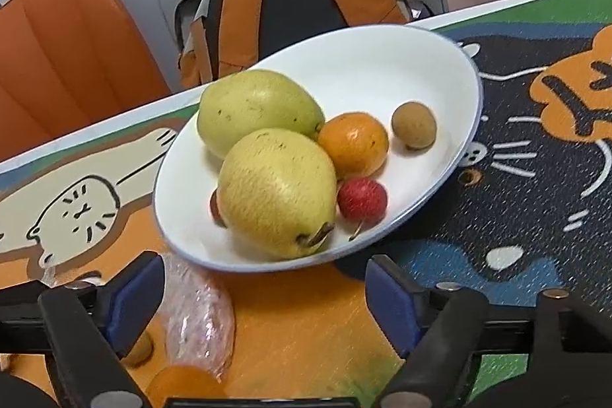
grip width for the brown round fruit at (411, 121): 25 mm
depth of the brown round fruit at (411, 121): 261 mm
